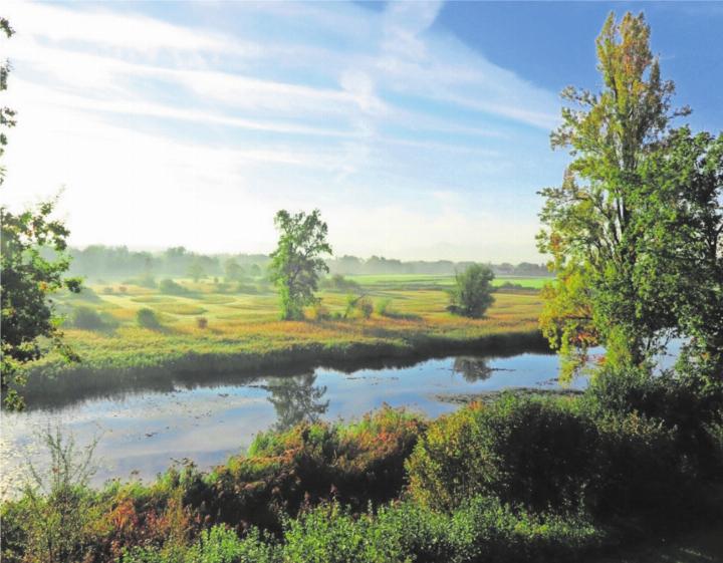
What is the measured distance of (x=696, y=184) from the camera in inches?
657

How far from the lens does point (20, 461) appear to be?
20.2 m

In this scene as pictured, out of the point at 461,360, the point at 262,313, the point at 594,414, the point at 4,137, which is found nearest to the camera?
the point at 4,137

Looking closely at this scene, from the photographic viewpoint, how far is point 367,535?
869 centimetres

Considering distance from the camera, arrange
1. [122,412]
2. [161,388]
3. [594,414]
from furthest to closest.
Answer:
1. [161,388]
2. [122,412]
3. [594,414]

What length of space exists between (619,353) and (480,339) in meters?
30.3

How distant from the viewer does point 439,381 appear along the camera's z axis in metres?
36.4

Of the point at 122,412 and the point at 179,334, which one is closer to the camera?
the point at 122,412

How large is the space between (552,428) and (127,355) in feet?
111

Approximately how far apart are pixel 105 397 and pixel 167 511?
68.4ft

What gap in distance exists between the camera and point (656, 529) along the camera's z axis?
443 inches

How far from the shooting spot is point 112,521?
12469mm

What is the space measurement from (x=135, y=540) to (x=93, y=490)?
5.49 meters

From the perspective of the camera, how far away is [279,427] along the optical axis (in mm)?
25766

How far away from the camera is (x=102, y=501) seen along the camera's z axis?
14719mm

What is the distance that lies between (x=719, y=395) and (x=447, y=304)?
194ft

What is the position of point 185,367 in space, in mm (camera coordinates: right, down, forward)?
(-13690, 6709, 37469)

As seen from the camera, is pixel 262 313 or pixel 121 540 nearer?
pixel 121 540

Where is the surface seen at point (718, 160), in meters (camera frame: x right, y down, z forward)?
(12.14, -4.13, 16.41)

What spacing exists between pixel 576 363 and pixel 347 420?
1217 centimetres

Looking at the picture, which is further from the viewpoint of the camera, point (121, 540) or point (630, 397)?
point (630, 397)

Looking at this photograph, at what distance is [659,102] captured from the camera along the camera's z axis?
20703 mm

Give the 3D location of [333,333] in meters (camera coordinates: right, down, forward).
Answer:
(-2.84, 5.37, 49.59)
